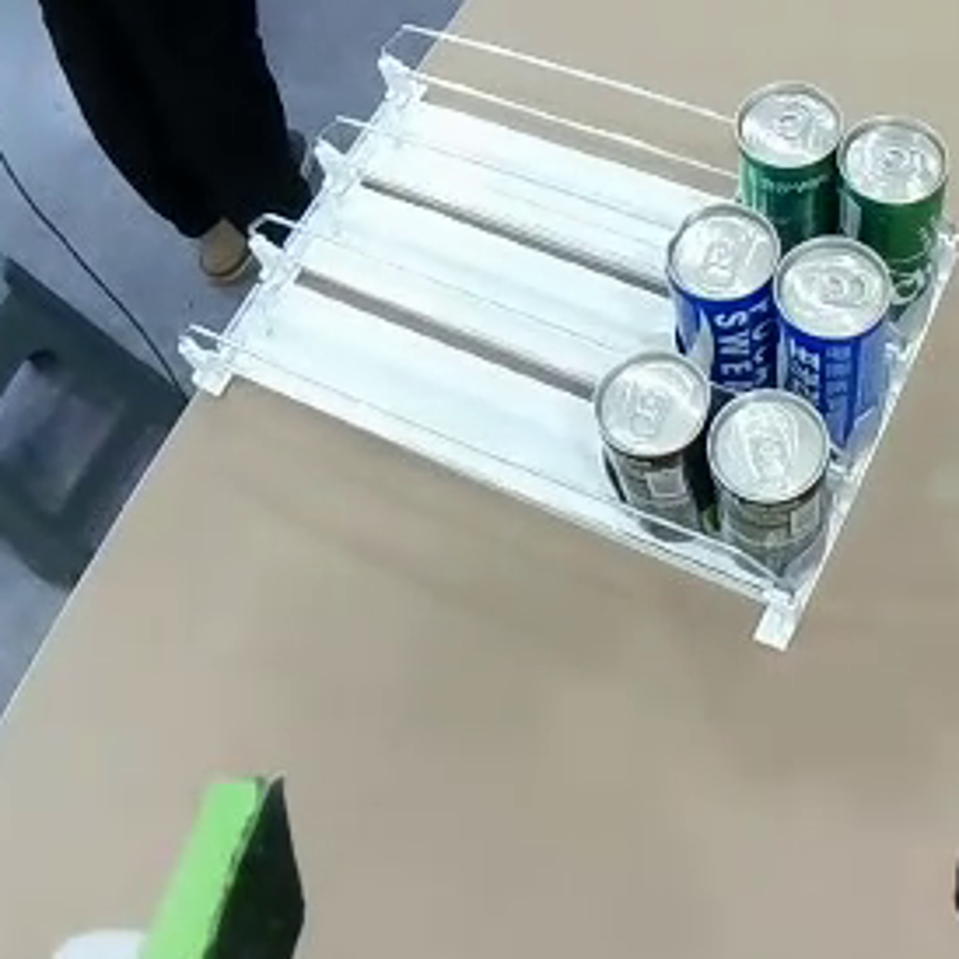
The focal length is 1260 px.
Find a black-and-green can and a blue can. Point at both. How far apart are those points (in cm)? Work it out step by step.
Black-and-green can: at (785, 127), depth ≈ 58.2 cm
Blue can: at (722, 253), depth ≈ 55.6 cm
Gap across the image ≈ 7.1 cm
Depth gap = 58.2 - 55.6 = 2.6 cm
Distance = √(gap across the image² + depth gap²) = √(7.1² + 2.6²) = 7.6 cm
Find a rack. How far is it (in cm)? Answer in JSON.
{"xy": [467, 278], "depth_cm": 72.9}
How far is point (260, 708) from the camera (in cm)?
63.3
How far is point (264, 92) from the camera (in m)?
1.461
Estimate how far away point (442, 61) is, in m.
0.814
